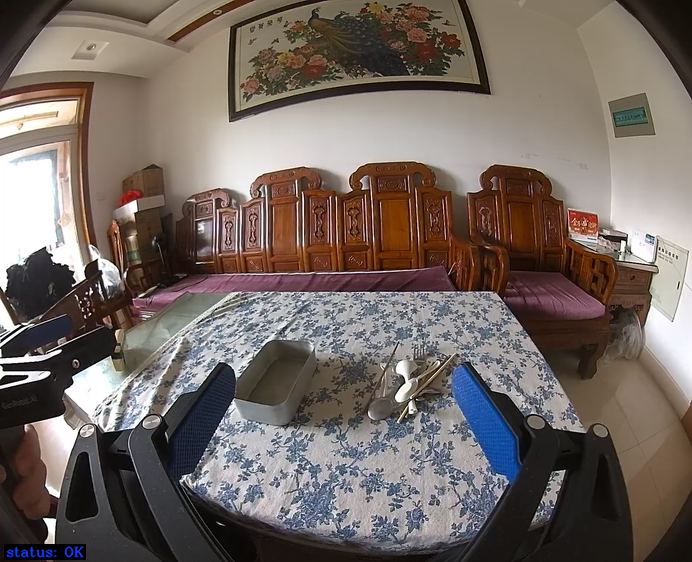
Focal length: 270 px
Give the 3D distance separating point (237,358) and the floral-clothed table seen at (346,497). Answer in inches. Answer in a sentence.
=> The distance from point (237,358) to the floral-clothed table seen at (346,497) is 18.2 inches.
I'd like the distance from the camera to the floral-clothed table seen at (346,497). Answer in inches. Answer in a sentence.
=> The estimated depth of the floral-clothed table seen at (346,497) from the camera is 11.4 inches.
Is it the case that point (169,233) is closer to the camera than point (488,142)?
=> no
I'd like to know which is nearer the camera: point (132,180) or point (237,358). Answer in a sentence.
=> When point (132,180) and point (237,358) are compared by distance to the camera, the closer is point (237,358).
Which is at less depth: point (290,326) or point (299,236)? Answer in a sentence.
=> Of point (299,236) and point (290,326), the one nearer the lens is point (290,326).
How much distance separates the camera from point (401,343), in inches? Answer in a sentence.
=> Seen from the camera, point (401,343) lies at a depth of 25.7 inches.
